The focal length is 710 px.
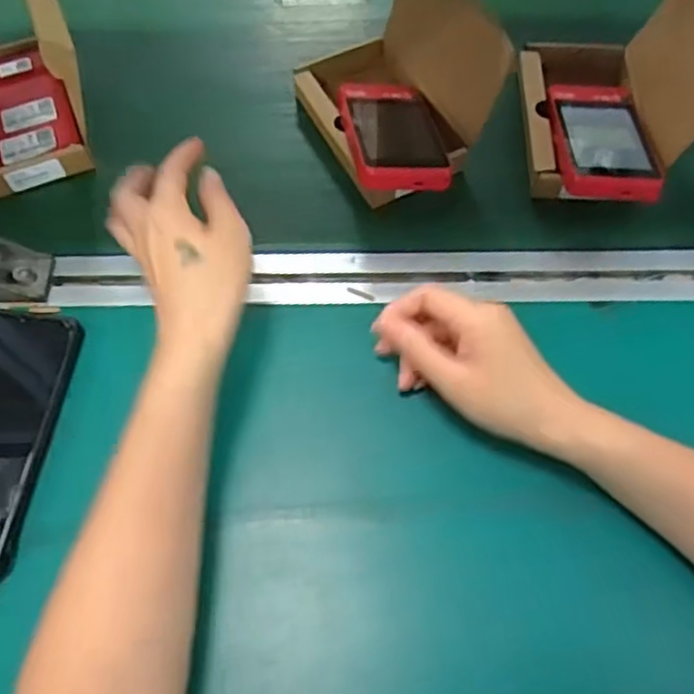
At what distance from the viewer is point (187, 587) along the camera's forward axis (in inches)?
13.95

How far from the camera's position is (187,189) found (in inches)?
16.76

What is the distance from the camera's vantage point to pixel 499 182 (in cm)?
52.2

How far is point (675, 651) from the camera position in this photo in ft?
1.278

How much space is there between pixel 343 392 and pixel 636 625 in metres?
0.212

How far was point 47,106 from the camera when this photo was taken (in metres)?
0.554

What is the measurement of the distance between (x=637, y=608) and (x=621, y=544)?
0.034 metres

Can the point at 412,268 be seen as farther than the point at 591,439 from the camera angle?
Yes

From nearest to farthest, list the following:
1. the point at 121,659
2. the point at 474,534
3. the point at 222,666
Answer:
the point at 121,659 → the point at 222,666 → the point at 474,534

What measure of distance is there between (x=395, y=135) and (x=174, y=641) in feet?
1.403

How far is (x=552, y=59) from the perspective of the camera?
0.575 meters

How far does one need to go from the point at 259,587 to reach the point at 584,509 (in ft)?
0.630

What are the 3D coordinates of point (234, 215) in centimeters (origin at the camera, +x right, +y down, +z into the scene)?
(-6.6, -7.7, 41.5)

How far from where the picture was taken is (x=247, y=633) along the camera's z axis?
1.294 feet

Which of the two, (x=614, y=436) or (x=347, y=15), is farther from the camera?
(x=347, y=15)

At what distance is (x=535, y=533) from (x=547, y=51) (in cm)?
38.6

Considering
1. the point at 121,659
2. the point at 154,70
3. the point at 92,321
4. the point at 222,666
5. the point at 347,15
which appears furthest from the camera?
the point at 154,70

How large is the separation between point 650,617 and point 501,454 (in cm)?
11.8

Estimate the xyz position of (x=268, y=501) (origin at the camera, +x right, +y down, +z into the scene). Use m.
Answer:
(-0.046, 0.090, 0.422)

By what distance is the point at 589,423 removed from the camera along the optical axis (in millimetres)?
396

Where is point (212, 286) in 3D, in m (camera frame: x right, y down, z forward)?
(-0.072, -0.033, 0.383)

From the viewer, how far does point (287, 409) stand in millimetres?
442

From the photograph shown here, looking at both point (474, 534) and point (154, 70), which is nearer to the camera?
point (474, 534)
